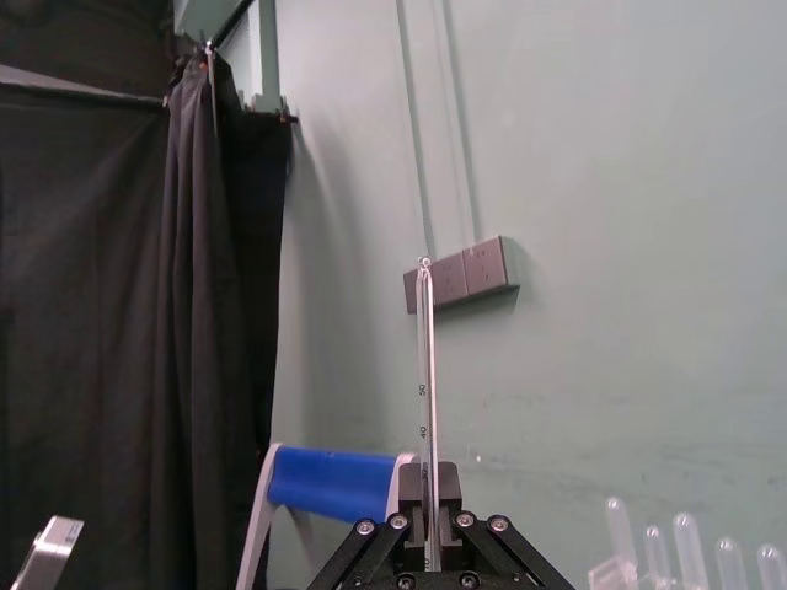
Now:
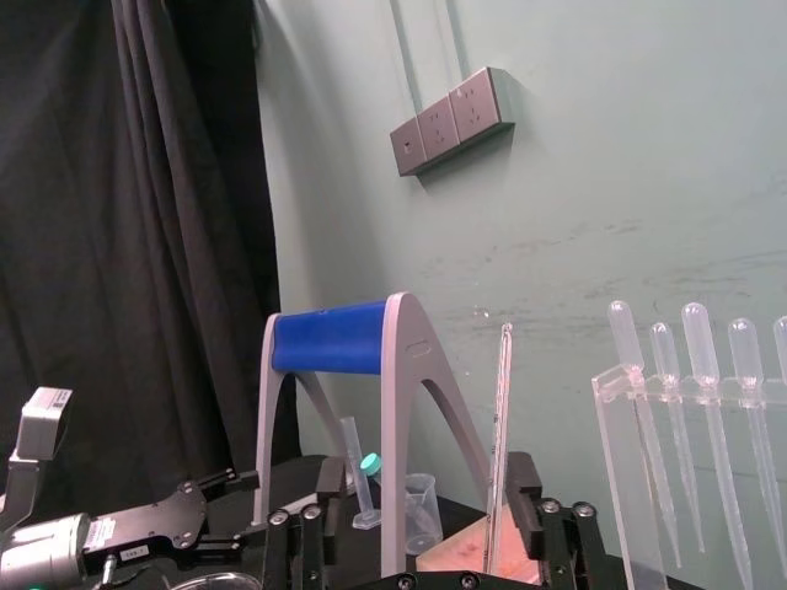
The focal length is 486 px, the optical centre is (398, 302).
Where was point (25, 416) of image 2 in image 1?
[38, 548]
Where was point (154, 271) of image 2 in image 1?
[156, 371]
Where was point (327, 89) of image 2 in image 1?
[349, 222]
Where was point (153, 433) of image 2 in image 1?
[116, 540]
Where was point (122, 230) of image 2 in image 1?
[132, 326]
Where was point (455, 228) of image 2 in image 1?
[455, 369]
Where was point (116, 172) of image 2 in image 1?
[138, 271]
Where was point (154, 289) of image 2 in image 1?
[151, 388]
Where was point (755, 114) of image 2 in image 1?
[732, 319]
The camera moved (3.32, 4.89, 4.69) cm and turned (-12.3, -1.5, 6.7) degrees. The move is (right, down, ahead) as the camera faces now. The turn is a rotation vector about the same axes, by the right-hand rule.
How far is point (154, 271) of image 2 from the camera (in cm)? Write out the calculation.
In image 1: (156, 371)
Lens distortion: small
Corrected for the turn = (156, 371) rotated by (12.3, 1.5, -6.7) degrees = (178, 293)
Shift in x = 178 − 154 = 24 px
Pixels from centre = 178 − 398 = -220 px
Depth = (focal length × move right − pixels from centre × move ahead) / shift = (486 × 3.32 − (-220) × 4.69) / 24 = (1613.52 − (-1031.8)) / 24 = 2645.32 / 24 = 110.2 cm
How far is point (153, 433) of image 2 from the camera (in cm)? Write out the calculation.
In image 1: (116, 540)
Lens distortion: small
Corrected for the turn = (116, 540) rotated by (12.3, 1.5, -6.7) degrees = (176, 446)
Shift in x = 176 − 153 = 23 px
Pixels from centre = 176 − 398 = -222 px
Depth = (focal length × move right − pixels from centre × move ahead) / shift = (486 × 3.32 − (-222) × 4.69) / 23 = (1613.52 − (-1041.18)) / 23 = 2654.7 / 23 = 115.4 cm
